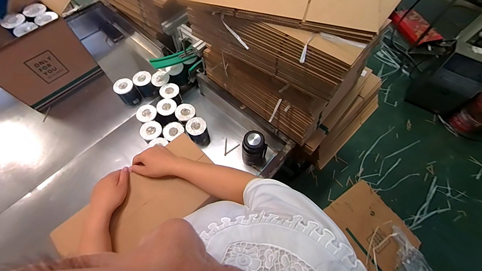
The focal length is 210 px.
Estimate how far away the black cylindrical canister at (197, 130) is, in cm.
105.2
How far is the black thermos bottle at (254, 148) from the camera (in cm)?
95.2
